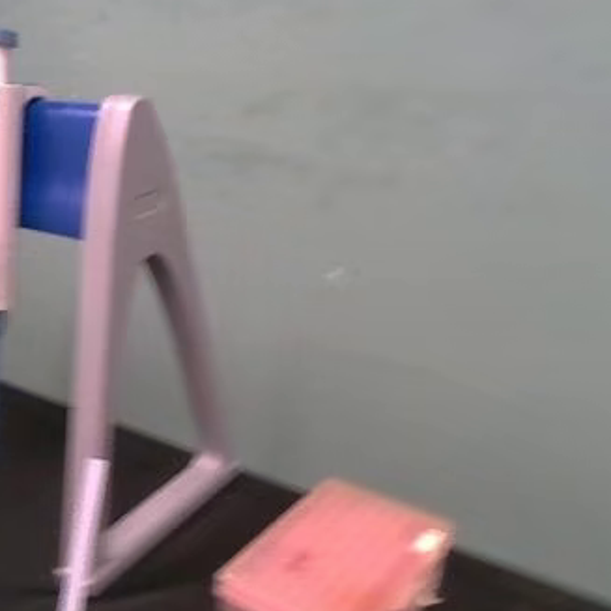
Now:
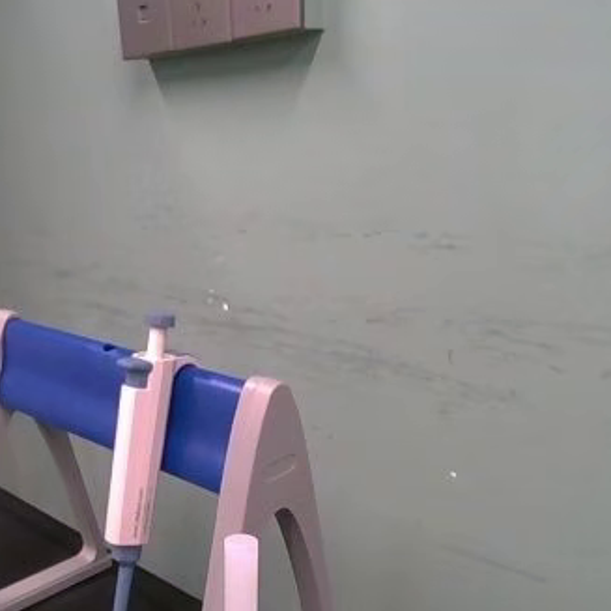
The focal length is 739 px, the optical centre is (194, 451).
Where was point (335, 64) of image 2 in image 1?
out of view
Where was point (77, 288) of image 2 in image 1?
out of view
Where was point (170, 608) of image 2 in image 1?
[51, 419]
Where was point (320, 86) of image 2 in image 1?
out of view
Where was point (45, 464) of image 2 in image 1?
out of view
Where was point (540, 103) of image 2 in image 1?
out of view
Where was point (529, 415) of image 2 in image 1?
[408, 199]
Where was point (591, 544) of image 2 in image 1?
[468, 329]
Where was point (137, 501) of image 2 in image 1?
out of view
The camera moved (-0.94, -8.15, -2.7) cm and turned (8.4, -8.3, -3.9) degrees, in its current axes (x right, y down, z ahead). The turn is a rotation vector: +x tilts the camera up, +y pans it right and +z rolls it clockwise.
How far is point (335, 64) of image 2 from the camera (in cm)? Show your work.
Match in image 1: out of view, so can't triangulate
Estimated depth ≈ 70.8 cm
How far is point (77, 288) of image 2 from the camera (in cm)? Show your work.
Match in image 1: out of view, so can't triangulate
Estimated depth ≈ 111.5 cm
